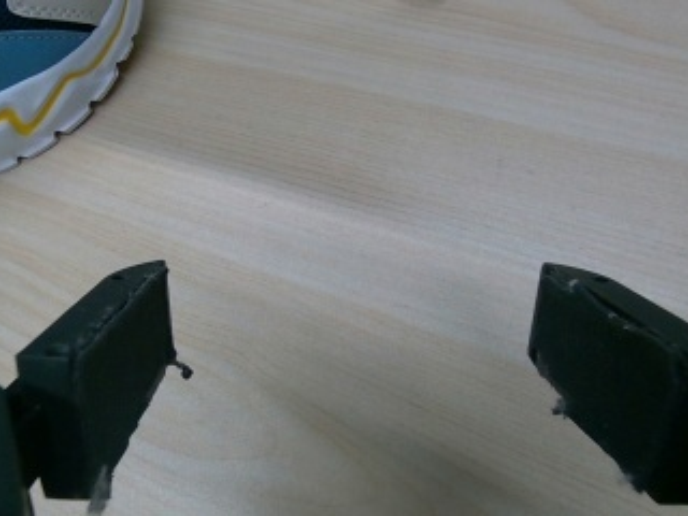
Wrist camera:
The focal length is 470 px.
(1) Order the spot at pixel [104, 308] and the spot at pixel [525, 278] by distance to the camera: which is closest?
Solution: spot at pixel [104, 308]
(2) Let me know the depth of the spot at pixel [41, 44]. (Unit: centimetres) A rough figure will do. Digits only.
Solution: 16
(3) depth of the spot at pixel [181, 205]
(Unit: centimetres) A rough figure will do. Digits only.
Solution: 17
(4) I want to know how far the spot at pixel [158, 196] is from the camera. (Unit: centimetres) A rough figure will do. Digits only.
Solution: 17
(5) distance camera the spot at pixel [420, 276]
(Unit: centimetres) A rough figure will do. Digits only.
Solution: 15
